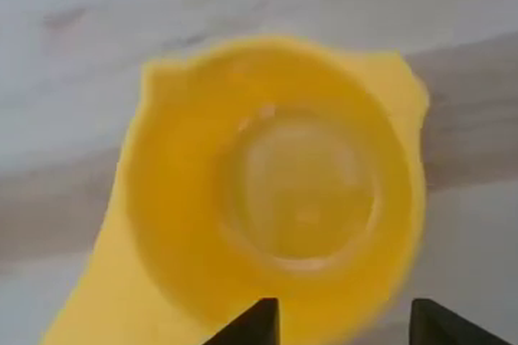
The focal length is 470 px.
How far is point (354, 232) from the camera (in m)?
0.16
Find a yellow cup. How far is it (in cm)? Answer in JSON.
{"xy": [265, 207], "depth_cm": 16.2}
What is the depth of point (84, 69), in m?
0.17
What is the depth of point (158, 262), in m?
0.14
